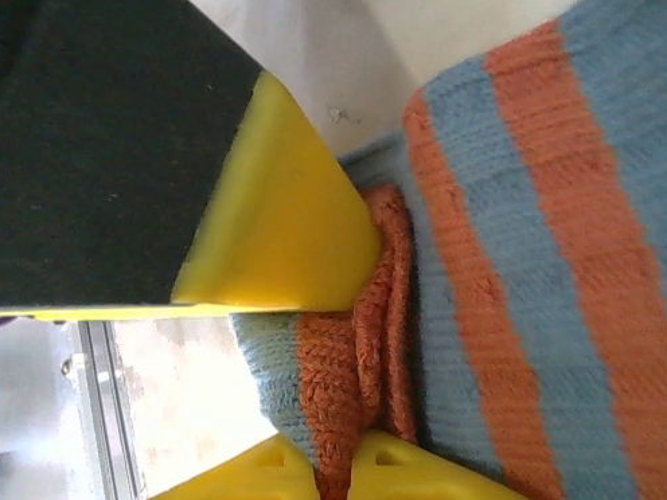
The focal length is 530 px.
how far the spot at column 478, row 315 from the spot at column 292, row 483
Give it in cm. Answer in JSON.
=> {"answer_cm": 3.9}
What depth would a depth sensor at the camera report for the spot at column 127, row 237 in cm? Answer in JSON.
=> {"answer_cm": 6.4}
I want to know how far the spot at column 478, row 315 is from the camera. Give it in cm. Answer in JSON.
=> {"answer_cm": 8.6}
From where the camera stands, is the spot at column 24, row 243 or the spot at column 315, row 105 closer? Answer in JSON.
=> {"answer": "spot at column 24, row 243"}
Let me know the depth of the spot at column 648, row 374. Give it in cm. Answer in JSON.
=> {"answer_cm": 6.8}
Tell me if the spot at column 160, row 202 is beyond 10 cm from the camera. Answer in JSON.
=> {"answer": false}
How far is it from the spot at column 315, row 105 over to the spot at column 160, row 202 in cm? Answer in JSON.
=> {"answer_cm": 7.0}
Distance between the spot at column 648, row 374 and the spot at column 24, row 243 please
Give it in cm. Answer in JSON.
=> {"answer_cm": 7.8}
